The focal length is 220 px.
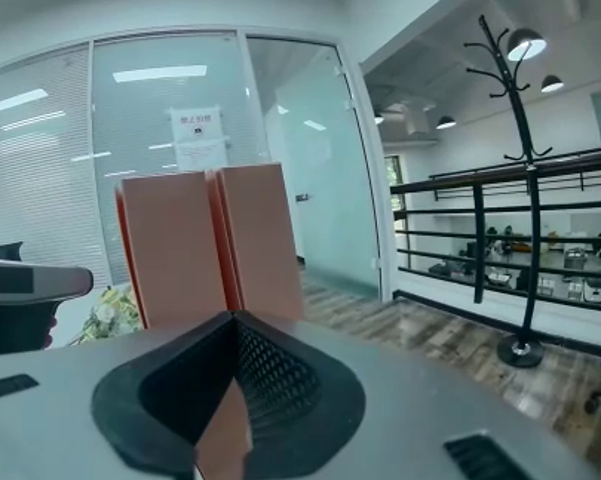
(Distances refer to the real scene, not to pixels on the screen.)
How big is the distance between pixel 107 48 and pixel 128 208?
6.026 ft

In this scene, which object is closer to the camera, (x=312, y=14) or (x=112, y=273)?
(x=112, y=273)

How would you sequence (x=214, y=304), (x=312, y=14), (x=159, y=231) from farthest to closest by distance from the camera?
1. (x=312, y=14)
2. (x=214, y=304)
3. (x=159, y=231)

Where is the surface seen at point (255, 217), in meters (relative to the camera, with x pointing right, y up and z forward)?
(-0.033, 0.017, 0.168)

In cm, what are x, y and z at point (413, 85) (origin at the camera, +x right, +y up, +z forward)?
(155.7, 185.5, 245.7)

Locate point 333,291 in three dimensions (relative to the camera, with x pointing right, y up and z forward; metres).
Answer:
(0.343, -0.528, 2.409)

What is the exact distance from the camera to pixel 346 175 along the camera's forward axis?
204.2 centimetres

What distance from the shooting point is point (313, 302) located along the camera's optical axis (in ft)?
7.226

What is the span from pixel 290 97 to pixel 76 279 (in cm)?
252.0

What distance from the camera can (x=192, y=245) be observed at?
0.128 m

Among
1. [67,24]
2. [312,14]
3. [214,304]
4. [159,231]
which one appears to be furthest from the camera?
[312,14]

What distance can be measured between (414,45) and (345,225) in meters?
1.985

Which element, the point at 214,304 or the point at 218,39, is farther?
the point at 218,39

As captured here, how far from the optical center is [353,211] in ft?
6.872

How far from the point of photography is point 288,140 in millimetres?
2391

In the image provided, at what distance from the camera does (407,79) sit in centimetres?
241.8

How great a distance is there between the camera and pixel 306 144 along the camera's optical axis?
2.235 meters

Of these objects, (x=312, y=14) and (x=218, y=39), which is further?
(x=312, y=14)

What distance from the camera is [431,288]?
6.391 ft

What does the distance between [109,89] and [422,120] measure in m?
3.818

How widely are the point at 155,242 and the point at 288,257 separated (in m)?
0.107

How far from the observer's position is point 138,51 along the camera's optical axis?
0.905 m

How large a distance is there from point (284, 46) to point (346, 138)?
3.202 ft
